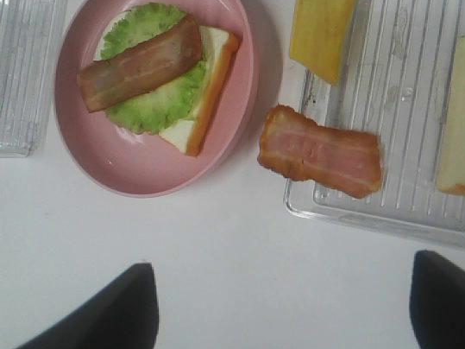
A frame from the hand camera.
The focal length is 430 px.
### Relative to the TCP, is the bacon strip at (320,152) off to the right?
yes

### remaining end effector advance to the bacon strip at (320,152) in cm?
approx. 18.8 centimetres

